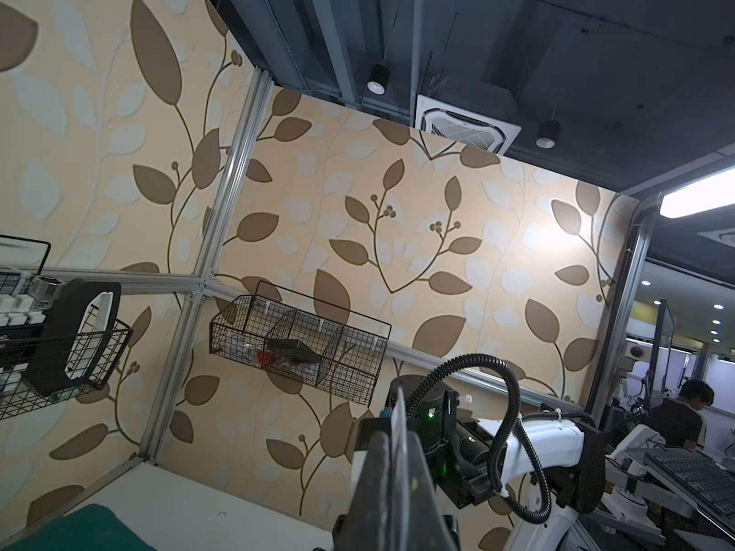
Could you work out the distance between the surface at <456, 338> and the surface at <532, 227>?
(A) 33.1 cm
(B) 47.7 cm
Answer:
A
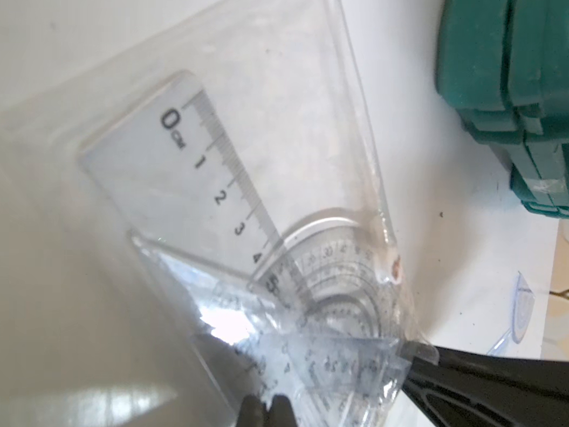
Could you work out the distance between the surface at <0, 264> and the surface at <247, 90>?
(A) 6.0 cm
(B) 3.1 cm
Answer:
A
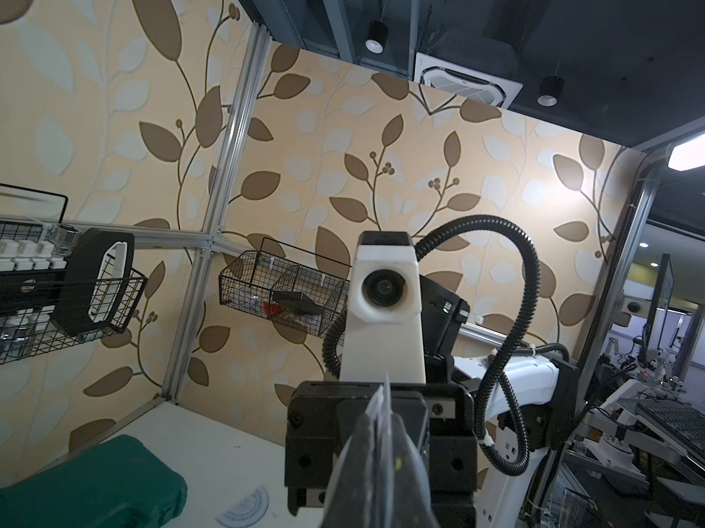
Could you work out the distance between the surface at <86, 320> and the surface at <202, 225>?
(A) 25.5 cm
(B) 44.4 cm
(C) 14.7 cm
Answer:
B
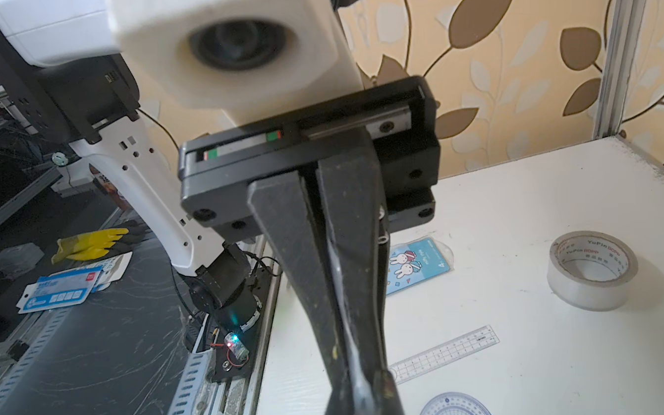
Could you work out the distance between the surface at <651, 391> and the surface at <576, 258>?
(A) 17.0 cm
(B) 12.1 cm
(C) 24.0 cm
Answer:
A
